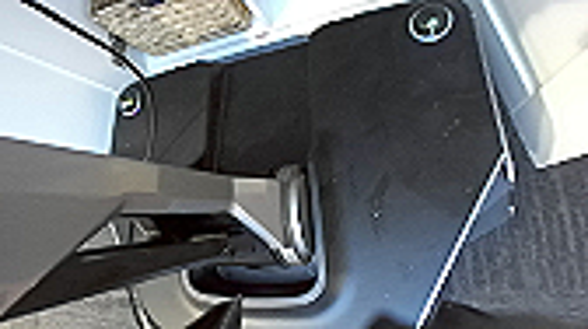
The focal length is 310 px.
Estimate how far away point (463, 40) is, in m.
0.402
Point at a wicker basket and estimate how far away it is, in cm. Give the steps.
Pixel: (166, 26)
Edge pixels: (110, 28), (243, 28)
Span in the image = 243 − 110 = 133 px
Actual span ≈ 30.3 cm
Distance from the camera = focal length × actual span ÷ span in the image = 310 × 30.3 ÷ 133 = 70.6 cm
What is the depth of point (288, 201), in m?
0.344
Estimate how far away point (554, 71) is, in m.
0.394
